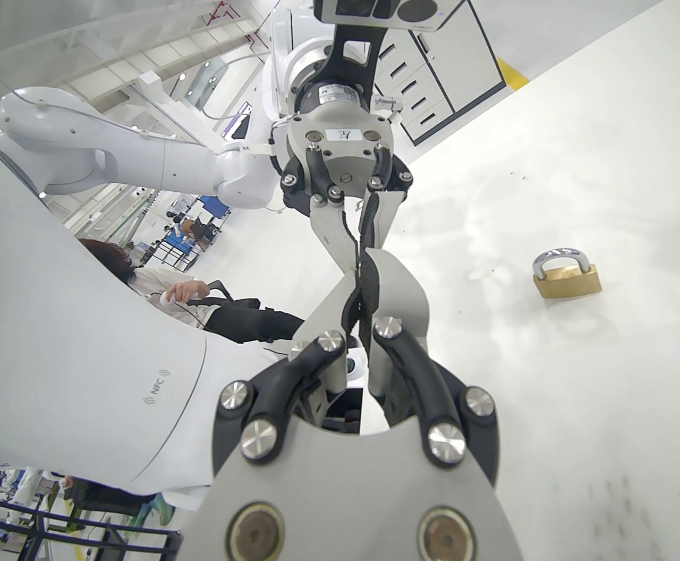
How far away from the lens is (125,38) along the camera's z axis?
3.581 m

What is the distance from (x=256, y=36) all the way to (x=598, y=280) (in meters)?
6.972

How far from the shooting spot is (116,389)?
0.257 meters

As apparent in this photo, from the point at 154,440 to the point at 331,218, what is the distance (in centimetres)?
33.4

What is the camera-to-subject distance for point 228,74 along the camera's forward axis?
15.832ft

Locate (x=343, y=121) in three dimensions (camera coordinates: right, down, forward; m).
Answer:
(0.000, -0.104, 0.178)

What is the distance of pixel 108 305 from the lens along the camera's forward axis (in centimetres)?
28.5

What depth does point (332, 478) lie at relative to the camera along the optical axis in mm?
52

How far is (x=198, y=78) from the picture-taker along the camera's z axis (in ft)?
15.985

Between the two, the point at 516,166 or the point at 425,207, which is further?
the point at 425,207

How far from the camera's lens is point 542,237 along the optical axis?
0.261 m

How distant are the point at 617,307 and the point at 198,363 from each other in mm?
448

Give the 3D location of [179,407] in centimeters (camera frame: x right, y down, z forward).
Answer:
(-20.0, 16.9, 29.3)

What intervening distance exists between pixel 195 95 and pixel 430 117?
5.452m

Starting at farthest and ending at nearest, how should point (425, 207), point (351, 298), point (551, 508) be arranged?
1. point (425, 207)
2. point (551, 508)
3. point (351, 298)

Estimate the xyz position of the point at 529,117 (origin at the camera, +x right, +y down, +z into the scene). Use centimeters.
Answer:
(28.0, -22.8, 36.7)

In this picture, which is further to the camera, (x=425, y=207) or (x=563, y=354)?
(x=425, y=207)

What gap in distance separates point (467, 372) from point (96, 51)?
6.015m

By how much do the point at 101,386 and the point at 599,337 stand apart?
46.9 cm

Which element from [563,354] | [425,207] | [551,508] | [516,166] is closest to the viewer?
[551,508]

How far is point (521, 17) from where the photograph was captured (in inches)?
80.71

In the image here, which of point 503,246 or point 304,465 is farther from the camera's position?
point 503,246

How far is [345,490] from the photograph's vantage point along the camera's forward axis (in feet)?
0.165
